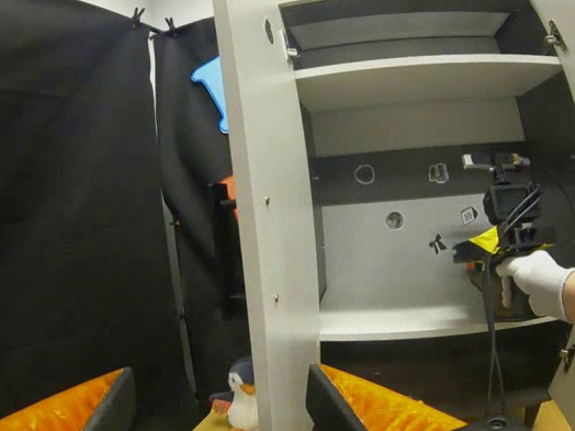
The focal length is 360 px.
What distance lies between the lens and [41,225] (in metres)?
0.839

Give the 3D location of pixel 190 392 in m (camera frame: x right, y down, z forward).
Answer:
(-0.436, 0.975, 1.450)

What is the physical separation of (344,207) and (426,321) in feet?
1.190

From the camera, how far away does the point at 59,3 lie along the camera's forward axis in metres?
0.789

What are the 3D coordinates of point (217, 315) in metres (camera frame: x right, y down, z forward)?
(-0.295, 0.499, 1.456)

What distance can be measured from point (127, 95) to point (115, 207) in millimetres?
520

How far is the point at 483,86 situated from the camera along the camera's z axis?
596 millimetres

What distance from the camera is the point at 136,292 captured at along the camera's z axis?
1.209m

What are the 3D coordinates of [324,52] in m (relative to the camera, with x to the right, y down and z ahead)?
(0.107, -0.461, 0.791)

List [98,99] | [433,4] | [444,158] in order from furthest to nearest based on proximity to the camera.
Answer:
1. [98,99]
2. [444,158]
3. [433,4]

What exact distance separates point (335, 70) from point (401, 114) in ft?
0.984

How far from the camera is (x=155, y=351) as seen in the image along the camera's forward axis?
1275mm

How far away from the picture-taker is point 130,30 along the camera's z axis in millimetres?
1189

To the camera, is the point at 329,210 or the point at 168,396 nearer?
the point at 329,210

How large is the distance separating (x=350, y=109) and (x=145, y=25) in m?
1.152

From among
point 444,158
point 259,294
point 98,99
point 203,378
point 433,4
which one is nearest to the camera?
point 259,294

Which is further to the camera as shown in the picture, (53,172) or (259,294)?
(53,172)

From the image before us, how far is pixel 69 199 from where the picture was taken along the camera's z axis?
951 mm

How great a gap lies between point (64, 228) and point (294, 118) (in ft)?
2.811

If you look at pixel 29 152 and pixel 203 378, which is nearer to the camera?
pixel 29 152

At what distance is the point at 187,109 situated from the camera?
1390 mm

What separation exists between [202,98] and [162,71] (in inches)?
9.97

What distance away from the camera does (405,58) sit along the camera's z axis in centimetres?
49.7
